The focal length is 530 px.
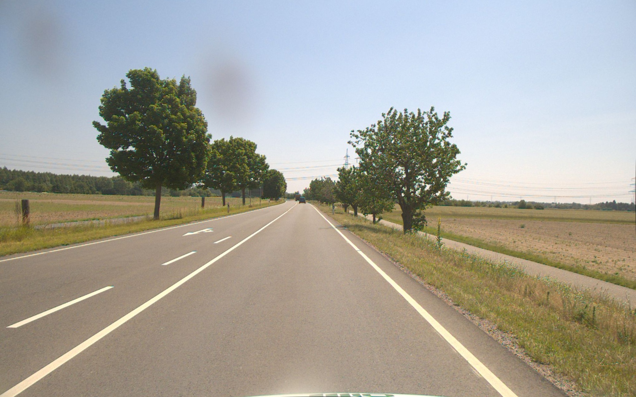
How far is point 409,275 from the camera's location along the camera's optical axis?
10.9 m

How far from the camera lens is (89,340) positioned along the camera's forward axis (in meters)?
5.68

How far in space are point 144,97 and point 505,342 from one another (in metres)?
32.3

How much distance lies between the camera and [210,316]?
6987mm

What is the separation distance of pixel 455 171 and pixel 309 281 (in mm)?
20709

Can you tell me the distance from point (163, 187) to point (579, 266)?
90.1 feet

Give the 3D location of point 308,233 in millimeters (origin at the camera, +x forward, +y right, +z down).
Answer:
(22953, -627, 1565)

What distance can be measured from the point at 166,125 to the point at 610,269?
85.6ft

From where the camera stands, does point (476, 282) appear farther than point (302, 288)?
Yes

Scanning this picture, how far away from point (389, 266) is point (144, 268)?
17.7 feet

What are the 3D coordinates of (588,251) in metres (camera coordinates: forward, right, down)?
(32.63, 16.16, 3.25)

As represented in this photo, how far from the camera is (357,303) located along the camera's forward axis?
7909 mm

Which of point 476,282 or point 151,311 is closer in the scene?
point 151,311

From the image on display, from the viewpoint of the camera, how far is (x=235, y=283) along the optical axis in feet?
31.4

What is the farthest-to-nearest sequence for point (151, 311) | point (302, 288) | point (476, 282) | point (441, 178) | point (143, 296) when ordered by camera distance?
point (441, 178)
point (476, 282)
point (302, 288)
point (143, 296)
point (151, 311)

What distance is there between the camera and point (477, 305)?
767cm

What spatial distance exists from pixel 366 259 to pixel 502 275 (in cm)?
331

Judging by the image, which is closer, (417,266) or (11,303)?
(11,303)

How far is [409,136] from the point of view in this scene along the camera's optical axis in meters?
30.0

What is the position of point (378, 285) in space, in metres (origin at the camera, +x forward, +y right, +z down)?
(9.51, 0.98, 1.53)

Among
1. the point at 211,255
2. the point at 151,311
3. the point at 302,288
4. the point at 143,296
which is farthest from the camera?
the point at 211,255

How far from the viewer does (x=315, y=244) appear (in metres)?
17.7

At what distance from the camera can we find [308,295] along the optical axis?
27.9 feet
